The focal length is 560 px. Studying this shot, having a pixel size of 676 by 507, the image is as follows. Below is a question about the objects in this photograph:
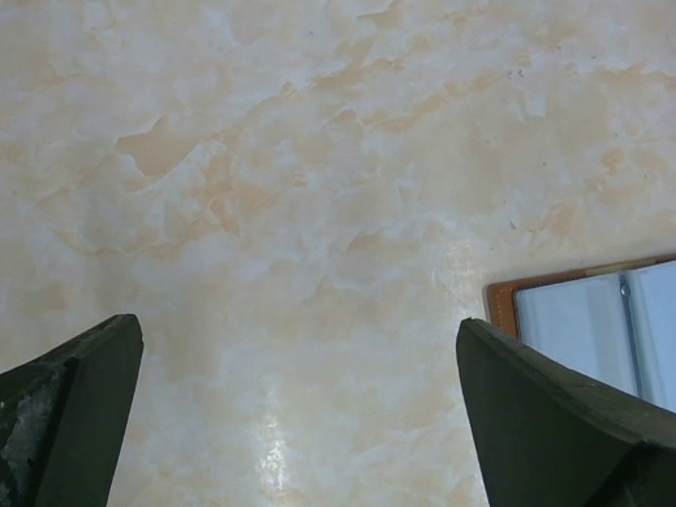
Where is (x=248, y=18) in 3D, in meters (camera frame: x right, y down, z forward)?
(-0.050, -0.130, 0.309)

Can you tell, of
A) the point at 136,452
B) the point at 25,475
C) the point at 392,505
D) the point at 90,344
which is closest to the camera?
the point at 25,475

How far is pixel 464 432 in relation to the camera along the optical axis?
0.32m

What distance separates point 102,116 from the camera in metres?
0.29

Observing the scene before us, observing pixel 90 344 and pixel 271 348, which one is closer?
pixel 90 344

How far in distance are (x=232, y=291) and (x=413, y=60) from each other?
0.17 meters

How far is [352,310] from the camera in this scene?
31.3cm

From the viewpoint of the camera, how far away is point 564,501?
9.2 cm

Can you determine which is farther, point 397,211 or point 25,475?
point 397,211

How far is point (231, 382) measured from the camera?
11.82 inches

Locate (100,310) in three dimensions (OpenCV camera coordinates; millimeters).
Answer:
(-127, 31, 290)

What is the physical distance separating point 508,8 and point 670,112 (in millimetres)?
115

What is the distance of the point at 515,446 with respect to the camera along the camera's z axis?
112 mm

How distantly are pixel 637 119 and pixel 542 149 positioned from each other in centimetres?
6.2

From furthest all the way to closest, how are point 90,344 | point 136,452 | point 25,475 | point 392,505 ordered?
point 392,505, point 136,452, point 90,344, point 25,475

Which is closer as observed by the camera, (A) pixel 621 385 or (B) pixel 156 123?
(B) pixel 156 123

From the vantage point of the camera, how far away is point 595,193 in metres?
0.34

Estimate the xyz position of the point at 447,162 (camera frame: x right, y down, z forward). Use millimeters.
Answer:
(61, -51, 325)

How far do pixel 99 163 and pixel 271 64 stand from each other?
108 millimetres

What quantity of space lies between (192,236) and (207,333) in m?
0.05

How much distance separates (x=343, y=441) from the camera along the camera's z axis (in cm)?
30.9

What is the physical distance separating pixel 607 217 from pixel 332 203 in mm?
162

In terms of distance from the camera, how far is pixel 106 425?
0.12 meters
